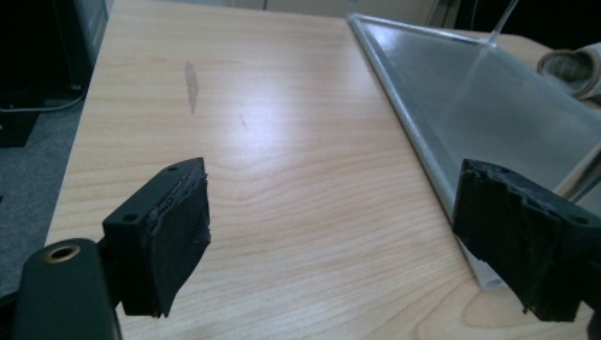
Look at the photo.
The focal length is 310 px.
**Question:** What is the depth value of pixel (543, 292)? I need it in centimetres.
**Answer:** 6.8

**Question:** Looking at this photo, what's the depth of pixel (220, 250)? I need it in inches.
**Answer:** 5.9

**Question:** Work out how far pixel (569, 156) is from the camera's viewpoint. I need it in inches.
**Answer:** 11.3

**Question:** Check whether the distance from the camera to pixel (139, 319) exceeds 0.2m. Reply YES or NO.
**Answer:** NO

